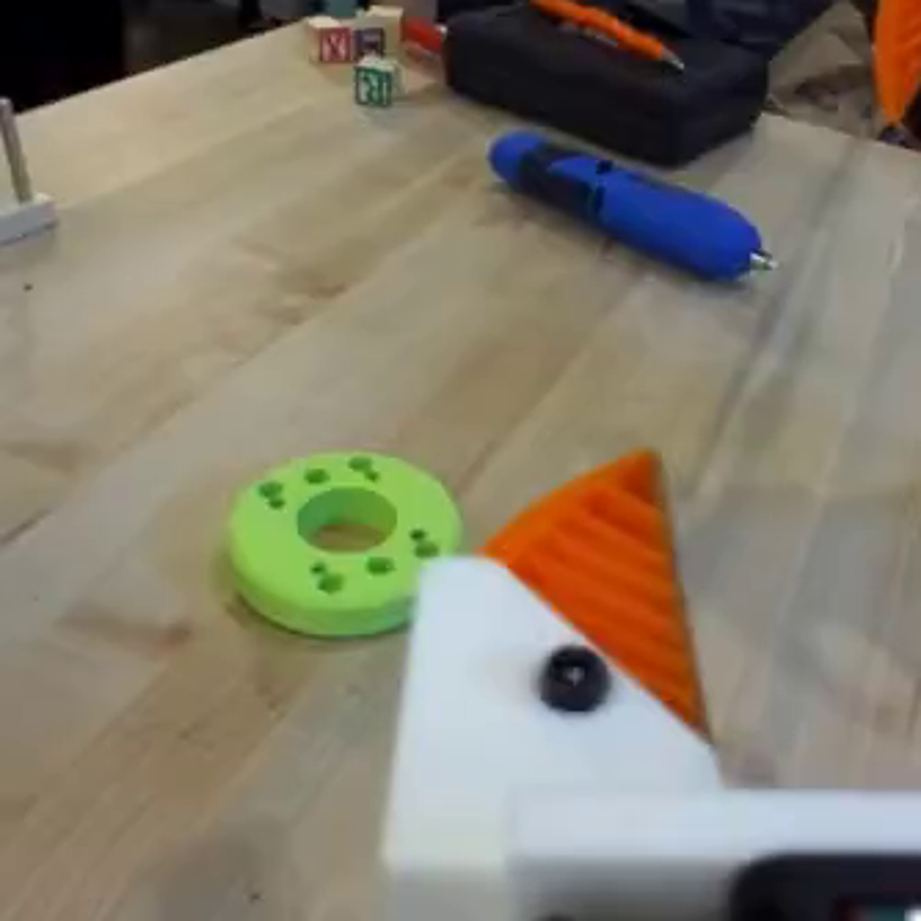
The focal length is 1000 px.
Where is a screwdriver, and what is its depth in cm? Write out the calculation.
Location: (624, 199)
Opposite edges: (616, 241), (644, 171)
Apparent size = √((644 - 616)² + (241 - 171)²) = 75 px
Physical size ≈ 4.7 cm
Depth = focal length × physical size / apparent size = 1000 × 4.7 / 75 = 62.7 cm
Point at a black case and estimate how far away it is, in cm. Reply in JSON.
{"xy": [616, 73], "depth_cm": 77.0}
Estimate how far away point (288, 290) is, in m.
0.560
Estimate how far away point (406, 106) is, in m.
0.821
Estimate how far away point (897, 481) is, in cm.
48.9
